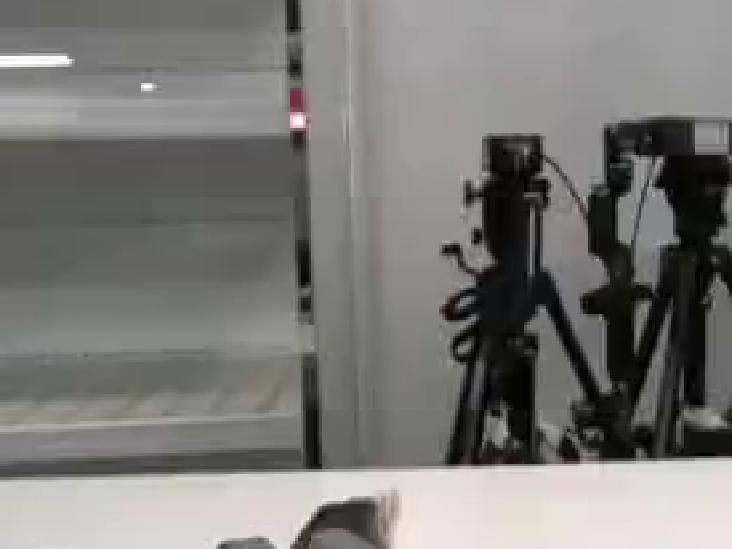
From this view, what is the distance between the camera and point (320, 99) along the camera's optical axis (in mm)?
1496

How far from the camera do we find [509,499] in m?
0.60

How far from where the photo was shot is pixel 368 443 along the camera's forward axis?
64.57 inches

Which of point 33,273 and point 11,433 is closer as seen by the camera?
point 11,433

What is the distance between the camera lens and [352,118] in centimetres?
155.4

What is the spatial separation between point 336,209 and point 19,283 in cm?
48.8

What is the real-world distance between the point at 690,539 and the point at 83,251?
1154 millimetres

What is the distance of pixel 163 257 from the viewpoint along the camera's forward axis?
57.48 inches

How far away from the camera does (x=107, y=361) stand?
57.94 inches

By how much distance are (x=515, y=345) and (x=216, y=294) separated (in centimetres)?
56.8

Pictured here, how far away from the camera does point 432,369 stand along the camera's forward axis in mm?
1635

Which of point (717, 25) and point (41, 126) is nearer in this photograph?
point (41, 126)

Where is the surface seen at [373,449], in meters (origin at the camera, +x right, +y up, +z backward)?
(0.020, -0.321, -1.647)

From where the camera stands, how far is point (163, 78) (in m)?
1.48

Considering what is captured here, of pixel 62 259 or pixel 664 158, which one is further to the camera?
pixel 62 259

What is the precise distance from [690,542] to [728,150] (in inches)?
31.73

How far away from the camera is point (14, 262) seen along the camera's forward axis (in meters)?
1.48

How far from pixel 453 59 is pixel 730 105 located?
20.93 inches

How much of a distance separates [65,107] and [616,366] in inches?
29.40

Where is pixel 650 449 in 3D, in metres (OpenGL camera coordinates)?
(0.382, -0.235, -1.134)

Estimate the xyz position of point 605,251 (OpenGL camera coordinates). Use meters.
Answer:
(0.320, 0.031, -1.149)
